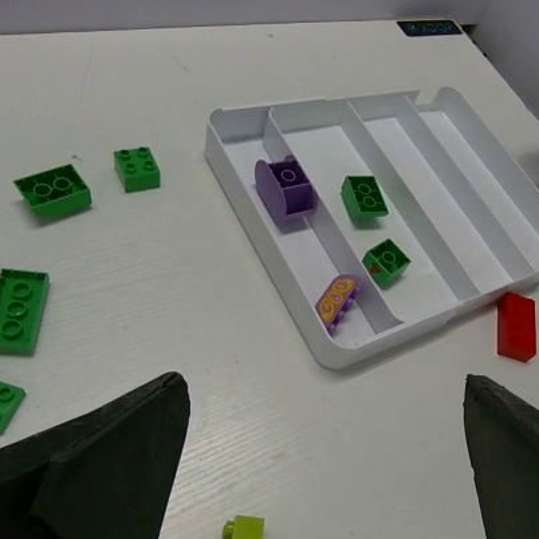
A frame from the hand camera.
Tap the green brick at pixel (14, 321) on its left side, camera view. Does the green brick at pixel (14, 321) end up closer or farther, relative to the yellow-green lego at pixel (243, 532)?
closer
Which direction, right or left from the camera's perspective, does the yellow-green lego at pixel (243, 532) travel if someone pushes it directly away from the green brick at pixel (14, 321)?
right
